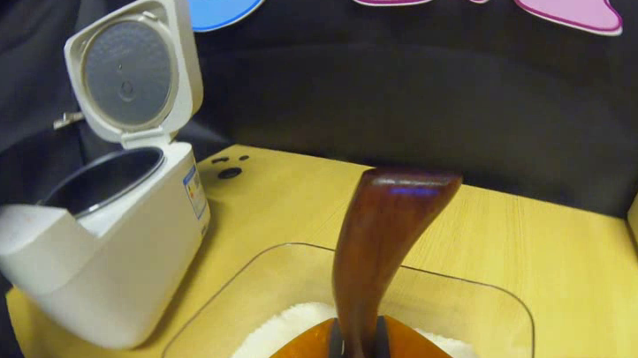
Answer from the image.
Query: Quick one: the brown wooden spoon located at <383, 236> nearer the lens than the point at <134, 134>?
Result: Yep.
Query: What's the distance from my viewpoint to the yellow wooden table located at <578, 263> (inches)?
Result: 9.4 in, roughly.
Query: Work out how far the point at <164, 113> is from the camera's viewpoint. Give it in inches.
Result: That's 12.8 in.
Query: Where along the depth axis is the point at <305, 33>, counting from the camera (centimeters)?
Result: Depth: 38.8 cm.
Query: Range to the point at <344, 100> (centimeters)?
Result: Somewhere near 46.4 cm.
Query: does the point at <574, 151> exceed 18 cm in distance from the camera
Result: Yep.
